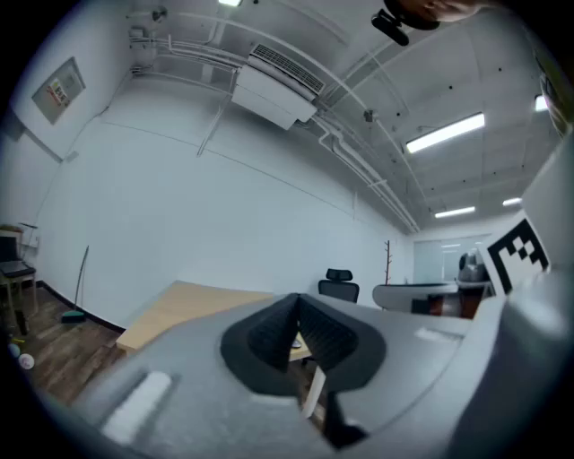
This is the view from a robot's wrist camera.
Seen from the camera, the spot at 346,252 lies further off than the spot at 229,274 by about 0.99 m.
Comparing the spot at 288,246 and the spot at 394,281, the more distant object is the spot at 394,281.
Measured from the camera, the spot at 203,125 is 1.22 m away.
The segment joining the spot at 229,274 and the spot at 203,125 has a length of 1.76 m.
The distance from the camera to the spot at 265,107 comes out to 1.29 m.
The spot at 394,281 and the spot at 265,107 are 5.14 m apart.
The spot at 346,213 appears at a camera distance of 2.38 m.
